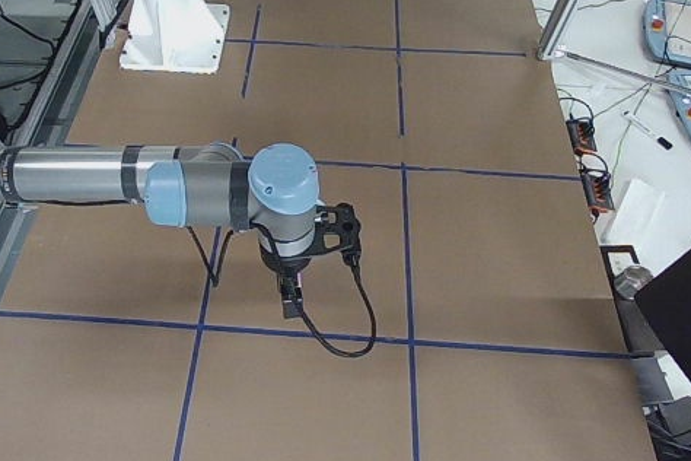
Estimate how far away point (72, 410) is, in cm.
93.8
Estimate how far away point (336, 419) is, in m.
0.929
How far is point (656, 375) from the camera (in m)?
1.042
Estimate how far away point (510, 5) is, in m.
1.582
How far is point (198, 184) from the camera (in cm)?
59.3
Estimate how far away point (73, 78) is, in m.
2.563
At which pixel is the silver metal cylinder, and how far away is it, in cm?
(627, 283), 108.0 cm
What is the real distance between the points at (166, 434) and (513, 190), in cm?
86.1
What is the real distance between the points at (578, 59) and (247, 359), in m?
1.291
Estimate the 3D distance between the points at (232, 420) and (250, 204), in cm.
51.8
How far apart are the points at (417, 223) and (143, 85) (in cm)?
77.5
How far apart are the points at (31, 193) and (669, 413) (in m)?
1.182
